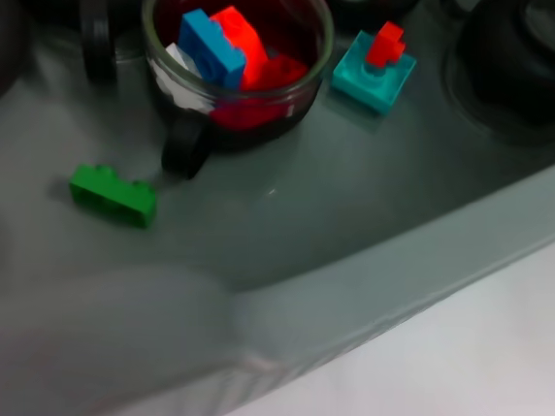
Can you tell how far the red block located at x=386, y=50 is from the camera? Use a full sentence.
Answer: The red block located at x=386, y=50 is at a depth of 27.5 cm.
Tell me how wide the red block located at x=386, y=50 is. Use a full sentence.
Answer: A grasp on the red block located at x=386, y=50 requires a jaw opening of about 1.5 cm.
